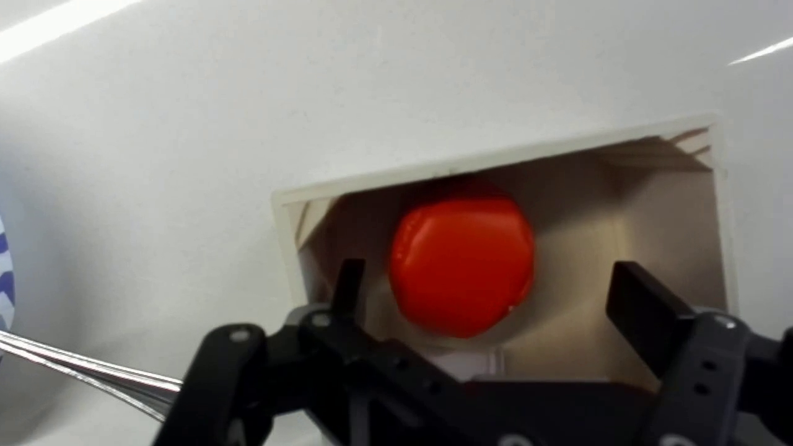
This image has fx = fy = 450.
Query: i wonder if the orange ball is wider than 0.09 metres
Result: No
Query: Checking: how far is the orange ball from my camera right now? (Unit: m) No need to be exact. Number only.
Result: 0.15
